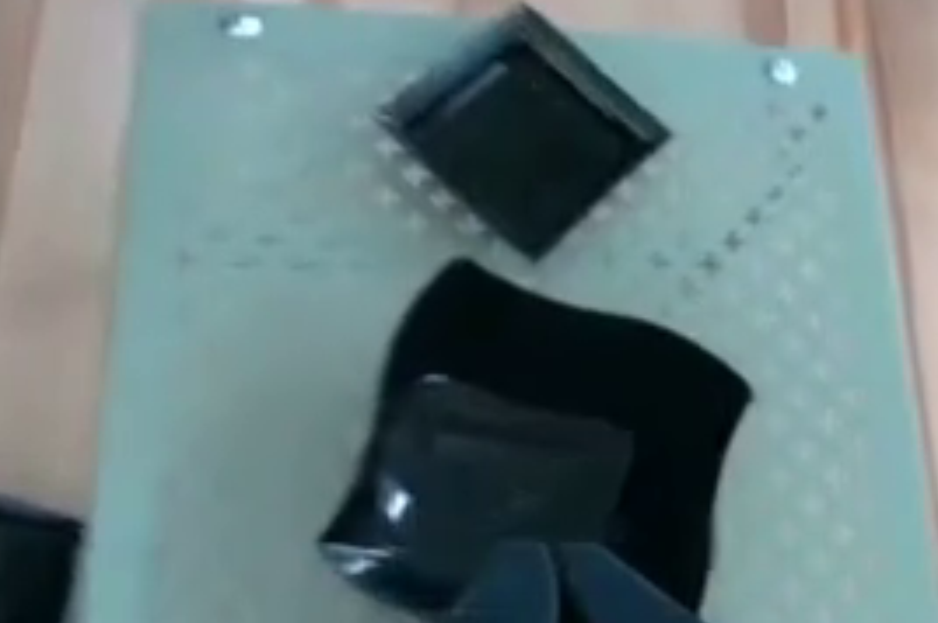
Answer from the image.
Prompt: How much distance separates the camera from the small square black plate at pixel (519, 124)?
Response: 33.2 centimetres.

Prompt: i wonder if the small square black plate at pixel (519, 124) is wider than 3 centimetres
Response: Yes.

